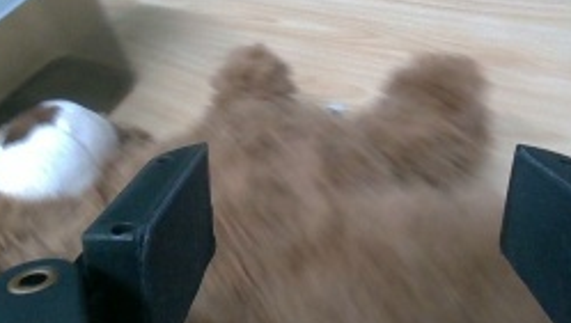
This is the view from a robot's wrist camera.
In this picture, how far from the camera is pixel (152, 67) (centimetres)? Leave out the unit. 44.7
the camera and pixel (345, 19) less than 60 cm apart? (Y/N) Y
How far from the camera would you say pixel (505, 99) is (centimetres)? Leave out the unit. 32.5
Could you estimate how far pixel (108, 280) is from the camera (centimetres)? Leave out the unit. 7.3
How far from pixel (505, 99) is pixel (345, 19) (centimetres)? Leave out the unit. 16.0
